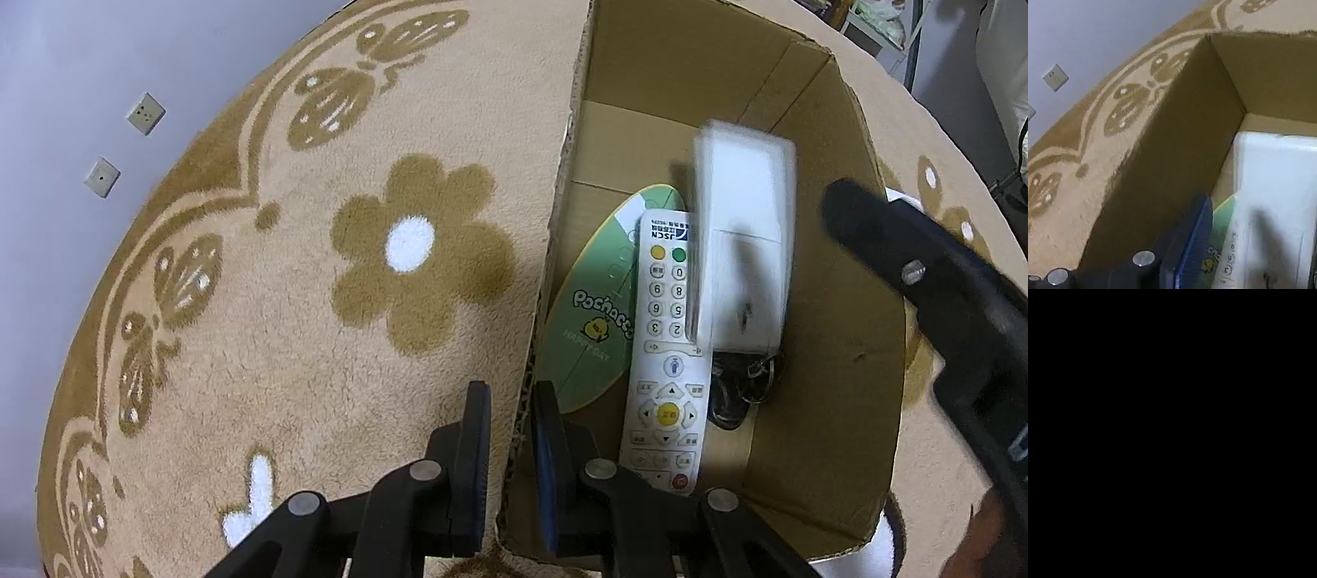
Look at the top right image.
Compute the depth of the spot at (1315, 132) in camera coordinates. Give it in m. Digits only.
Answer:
0.250
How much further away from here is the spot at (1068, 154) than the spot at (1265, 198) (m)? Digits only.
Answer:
0.299
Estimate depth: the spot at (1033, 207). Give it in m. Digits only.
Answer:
0.427
